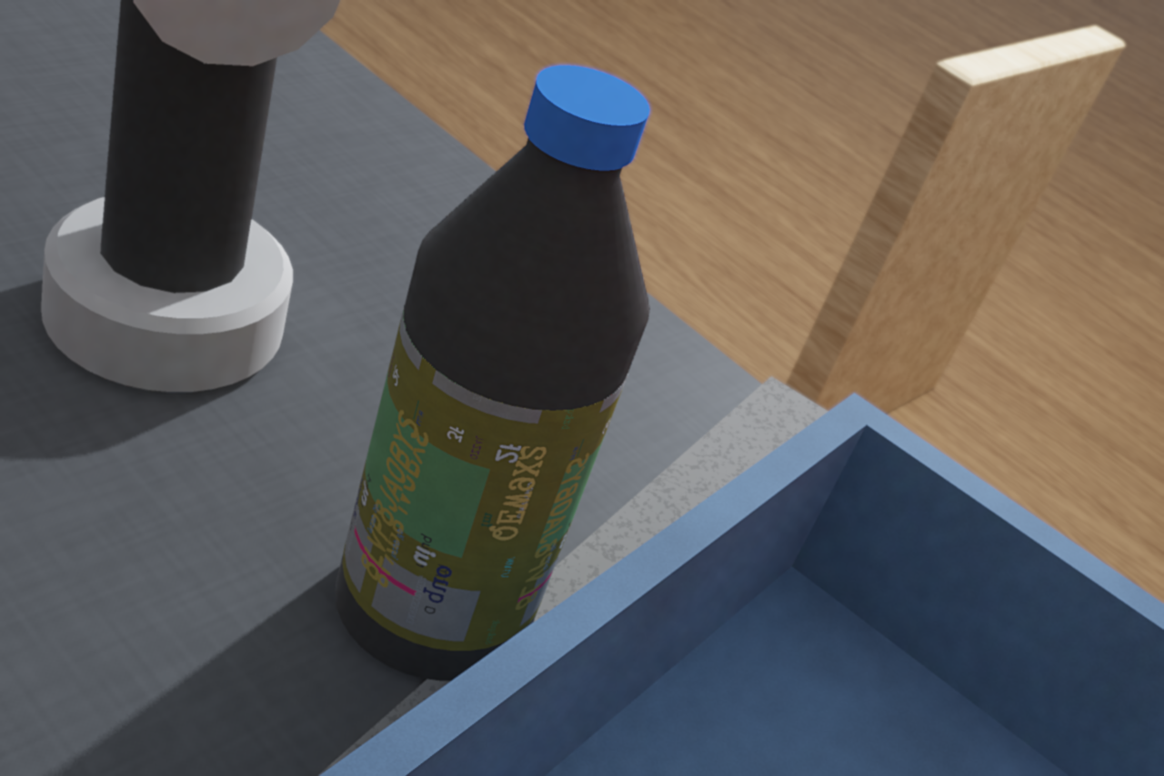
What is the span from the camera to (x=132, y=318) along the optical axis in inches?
19.14

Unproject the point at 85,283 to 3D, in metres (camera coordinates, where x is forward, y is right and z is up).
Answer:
(0.491, -0.176, 0.037)

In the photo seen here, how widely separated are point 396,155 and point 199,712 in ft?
1.161

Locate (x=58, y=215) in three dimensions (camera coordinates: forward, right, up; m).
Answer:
(0.575, -0.218, 0.072)

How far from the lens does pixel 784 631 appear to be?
1.622ft

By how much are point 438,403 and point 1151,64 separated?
368.8 centimetres

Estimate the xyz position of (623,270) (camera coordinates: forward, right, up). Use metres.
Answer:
(0.367, 0.011, 0.031)

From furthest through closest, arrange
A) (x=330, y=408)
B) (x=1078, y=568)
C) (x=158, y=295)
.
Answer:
1. (x=330, y=408)
2. (x=158, y=295)
3. (x=1078, y=568)

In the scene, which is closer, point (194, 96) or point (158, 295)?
point (194, 96)

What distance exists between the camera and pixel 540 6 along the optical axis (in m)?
2.794

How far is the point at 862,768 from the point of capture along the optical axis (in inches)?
17.90

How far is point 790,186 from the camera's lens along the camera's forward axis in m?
2.476

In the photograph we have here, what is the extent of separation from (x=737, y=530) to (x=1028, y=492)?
5.322 feet

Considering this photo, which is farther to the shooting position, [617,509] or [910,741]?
[617,509]

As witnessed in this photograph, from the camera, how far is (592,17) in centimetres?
282.4

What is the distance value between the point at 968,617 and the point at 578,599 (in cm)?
17.3

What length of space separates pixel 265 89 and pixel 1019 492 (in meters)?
1.648

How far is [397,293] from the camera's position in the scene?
0.599m

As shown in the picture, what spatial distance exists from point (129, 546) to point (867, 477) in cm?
25.1

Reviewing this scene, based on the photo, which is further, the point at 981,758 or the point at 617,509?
the point at 617,509

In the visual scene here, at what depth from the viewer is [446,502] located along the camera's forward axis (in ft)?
1.289

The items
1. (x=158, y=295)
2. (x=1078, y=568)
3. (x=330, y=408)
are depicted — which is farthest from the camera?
(x=330, y=408)

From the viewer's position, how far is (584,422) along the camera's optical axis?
1.256ft
